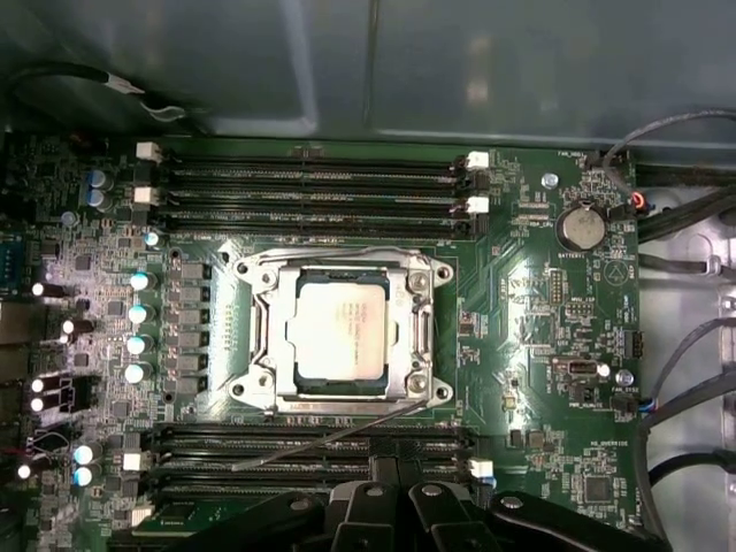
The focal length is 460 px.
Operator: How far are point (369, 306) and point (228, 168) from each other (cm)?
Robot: 9.3
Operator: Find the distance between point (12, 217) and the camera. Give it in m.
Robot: 0.198
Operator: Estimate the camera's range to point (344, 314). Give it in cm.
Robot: 20.5
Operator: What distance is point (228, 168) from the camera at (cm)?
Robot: 21.4
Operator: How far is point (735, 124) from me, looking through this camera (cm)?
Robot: 19.4
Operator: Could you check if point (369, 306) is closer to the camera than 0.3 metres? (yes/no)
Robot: yes
